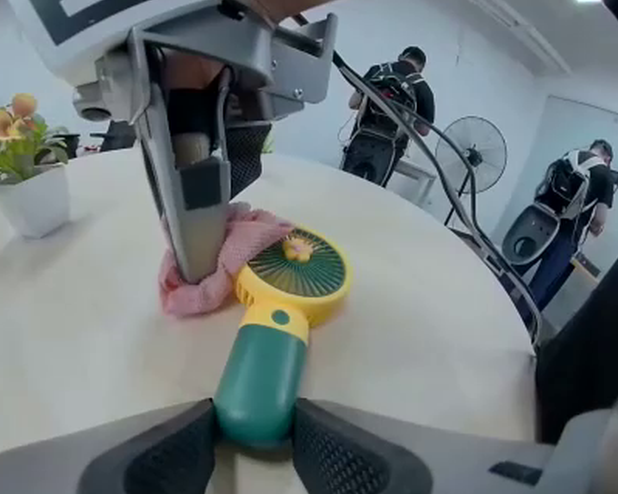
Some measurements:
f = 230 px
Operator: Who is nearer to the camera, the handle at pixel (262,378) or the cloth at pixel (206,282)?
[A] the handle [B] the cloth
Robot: A
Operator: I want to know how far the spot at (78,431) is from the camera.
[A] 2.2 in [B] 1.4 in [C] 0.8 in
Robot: A
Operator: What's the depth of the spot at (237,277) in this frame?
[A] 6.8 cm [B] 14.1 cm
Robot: B
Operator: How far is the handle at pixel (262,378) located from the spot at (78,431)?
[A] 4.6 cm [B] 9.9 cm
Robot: B
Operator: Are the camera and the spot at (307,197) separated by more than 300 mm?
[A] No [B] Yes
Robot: B
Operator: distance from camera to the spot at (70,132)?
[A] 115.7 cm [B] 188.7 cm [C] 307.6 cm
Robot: B
